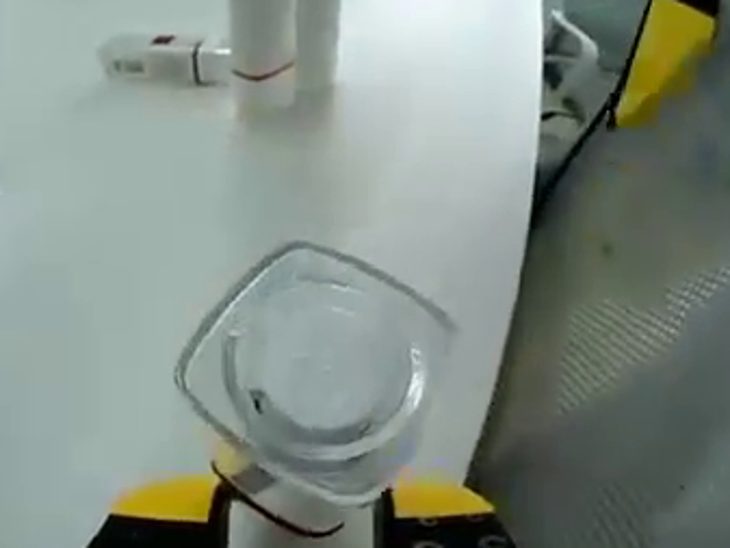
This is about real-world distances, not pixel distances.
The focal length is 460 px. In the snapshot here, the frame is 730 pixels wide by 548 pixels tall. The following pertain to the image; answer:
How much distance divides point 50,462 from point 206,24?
38.3 centimetres

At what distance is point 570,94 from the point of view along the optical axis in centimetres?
118.6

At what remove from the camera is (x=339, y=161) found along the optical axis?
0.852ft

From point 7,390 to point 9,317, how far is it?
0.039 meters

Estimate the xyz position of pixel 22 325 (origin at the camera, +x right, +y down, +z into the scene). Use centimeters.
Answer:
(-15.1, 2.5, 16.3)

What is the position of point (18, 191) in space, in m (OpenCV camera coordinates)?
(-0.200, -0.049, 0.209)

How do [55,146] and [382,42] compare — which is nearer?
[55,146]

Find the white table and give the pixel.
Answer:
(83, 224)

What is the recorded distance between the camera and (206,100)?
282 millimetres

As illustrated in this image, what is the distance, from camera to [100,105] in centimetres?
26.8

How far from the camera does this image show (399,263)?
8.68 inches

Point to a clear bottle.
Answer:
(310, 371)

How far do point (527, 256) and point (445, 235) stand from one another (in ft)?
0.190

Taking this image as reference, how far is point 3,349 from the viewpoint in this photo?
154mm

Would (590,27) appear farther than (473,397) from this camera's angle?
Yes

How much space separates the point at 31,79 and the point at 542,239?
1.337 ft

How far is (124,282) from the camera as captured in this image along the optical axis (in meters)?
0.187

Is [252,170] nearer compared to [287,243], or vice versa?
[287,243]

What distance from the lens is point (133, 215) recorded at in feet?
0.694
